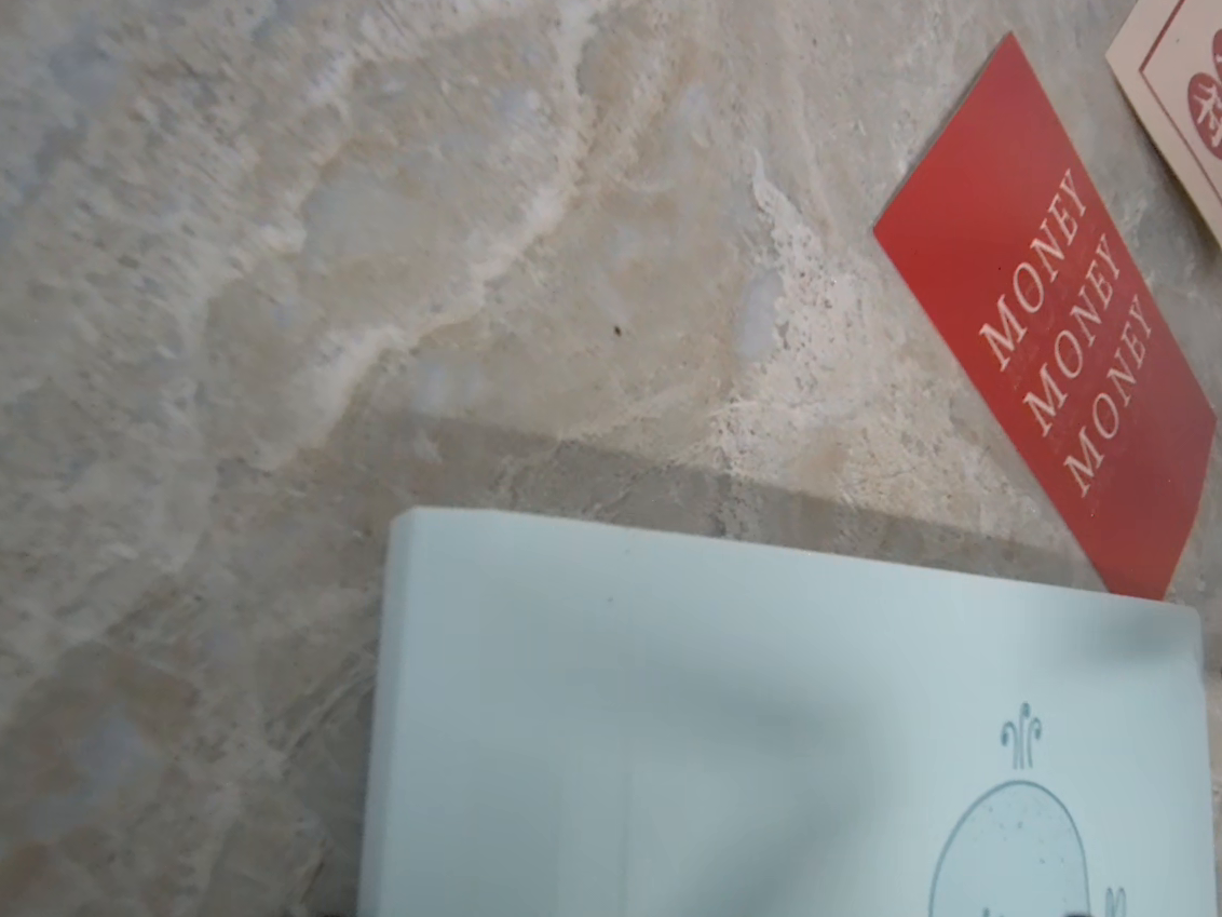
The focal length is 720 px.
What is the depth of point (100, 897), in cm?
8.5
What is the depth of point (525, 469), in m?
0.117
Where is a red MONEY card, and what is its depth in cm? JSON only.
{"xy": [998, 231], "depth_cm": 19.0}
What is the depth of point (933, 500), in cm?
17.0
